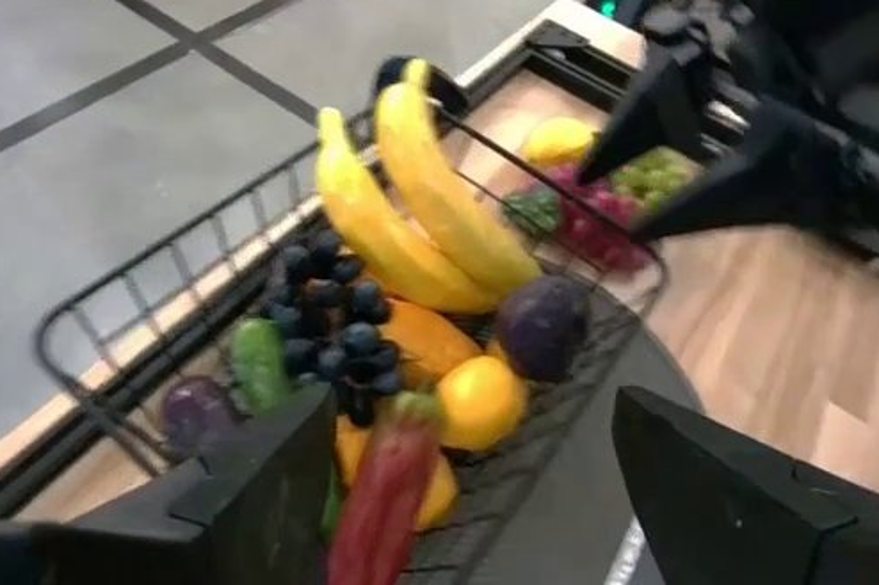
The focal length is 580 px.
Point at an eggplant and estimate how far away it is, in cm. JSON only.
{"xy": [543, 313], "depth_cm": 33.1}
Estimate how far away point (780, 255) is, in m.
0.544
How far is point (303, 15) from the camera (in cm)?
206.6
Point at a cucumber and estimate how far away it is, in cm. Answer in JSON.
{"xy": [258, 345], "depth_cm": 33.2}
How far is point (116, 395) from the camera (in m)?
0.362
